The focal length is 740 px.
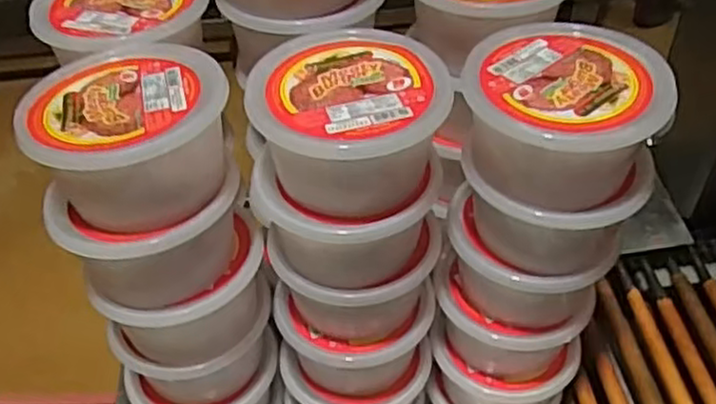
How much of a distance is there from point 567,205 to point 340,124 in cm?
14.6

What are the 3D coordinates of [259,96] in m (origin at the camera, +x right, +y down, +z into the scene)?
(-0.057, -0.061, 0.424)

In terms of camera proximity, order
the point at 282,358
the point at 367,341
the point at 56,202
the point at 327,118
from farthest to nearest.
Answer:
the point at 282,358 → the point at 367,341 → the point at 56,202 → the point at 327,118

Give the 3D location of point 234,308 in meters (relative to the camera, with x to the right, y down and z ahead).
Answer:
(-0.089, 0.077, 0.533)

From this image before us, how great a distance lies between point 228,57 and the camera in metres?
0.550

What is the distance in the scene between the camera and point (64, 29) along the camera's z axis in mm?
485

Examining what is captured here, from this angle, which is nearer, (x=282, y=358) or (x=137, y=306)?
(x=137, y=306)

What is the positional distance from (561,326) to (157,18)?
357 mm

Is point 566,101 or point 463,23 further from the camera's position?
point 463,23

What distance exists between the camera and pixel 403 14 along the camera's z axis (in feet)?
1.813

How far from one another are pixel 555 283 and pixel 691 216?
1.009 feet

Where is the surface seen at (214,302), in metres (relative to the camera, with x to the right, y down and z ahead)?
(-0.093, 0.065, 0.479)

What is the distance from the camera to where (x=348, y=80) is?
433 mm

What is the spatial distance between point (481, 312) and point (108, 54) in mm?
313

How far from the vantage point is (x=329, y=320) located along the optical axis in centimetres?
52.2

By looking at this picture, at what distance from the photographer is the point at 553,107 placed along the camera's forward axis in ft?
1.354

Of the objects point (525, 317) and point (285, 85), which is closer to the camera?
point (285, 85)

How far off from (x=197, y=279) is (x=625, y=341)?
1.269 ft

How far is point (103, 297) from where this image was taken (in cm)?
46.4

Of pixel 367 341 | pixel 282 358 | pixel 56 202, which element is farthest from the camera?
pixel 282 358

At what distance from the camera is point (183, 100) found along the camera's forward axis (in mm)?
417

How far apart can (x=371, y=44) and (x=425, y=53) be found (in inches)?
1.34

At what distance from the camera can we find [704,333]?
0.650 metres
